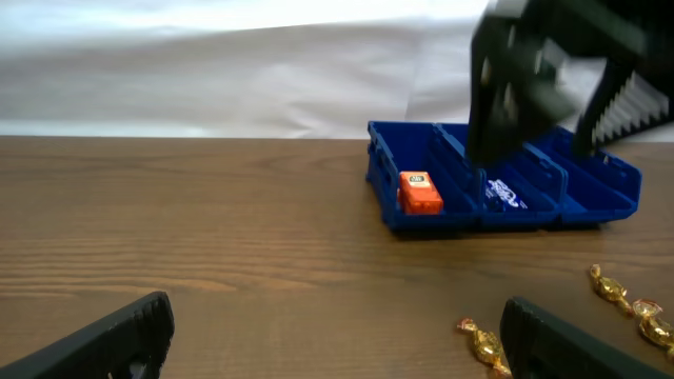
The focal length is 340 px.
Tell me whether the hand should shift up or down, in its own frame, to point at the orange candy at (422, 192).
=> Down
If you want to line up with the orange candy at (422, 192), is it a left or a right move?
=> Right
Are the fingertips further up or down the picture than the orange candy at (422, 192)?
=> Down
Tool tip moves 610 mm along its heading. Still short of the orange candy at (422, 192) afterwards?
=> No
